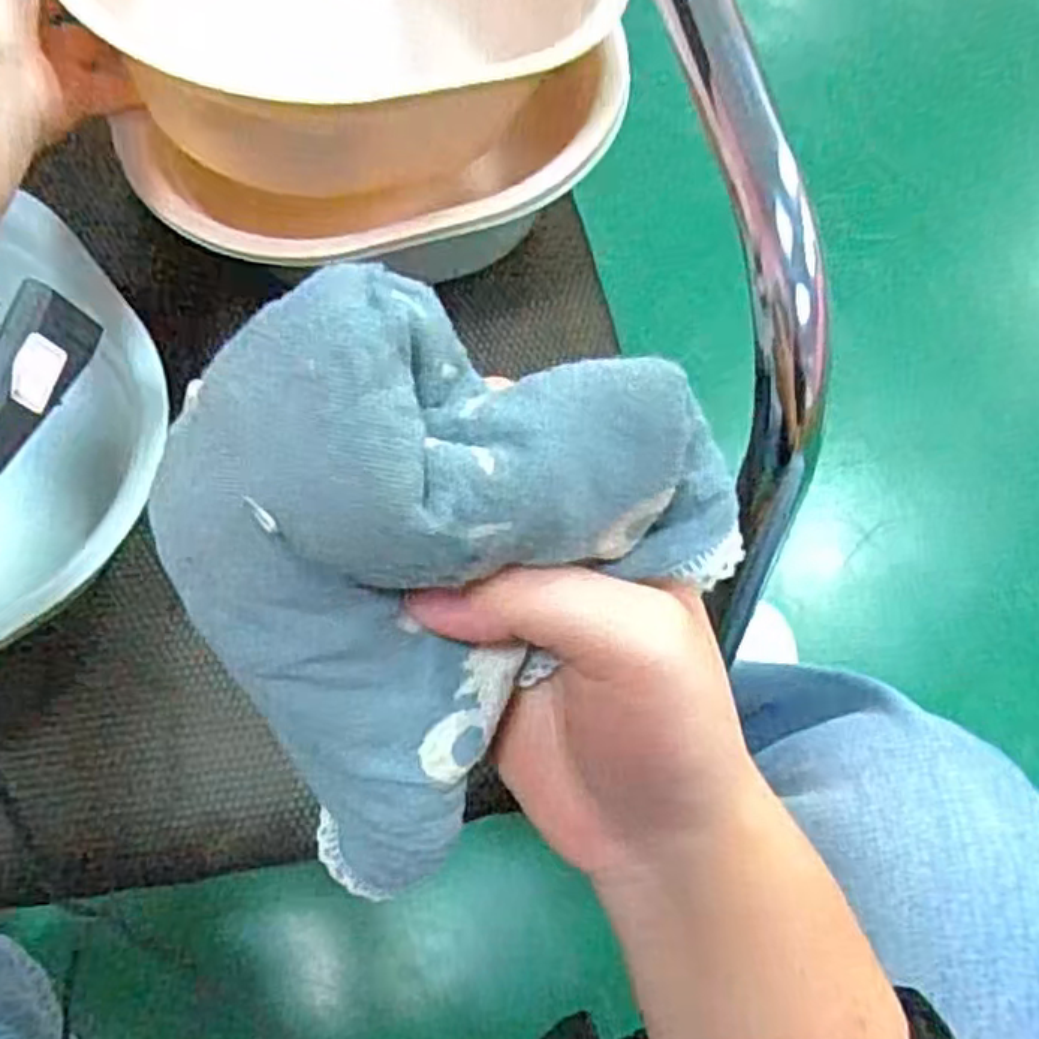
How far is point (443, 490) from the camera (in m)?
0.184
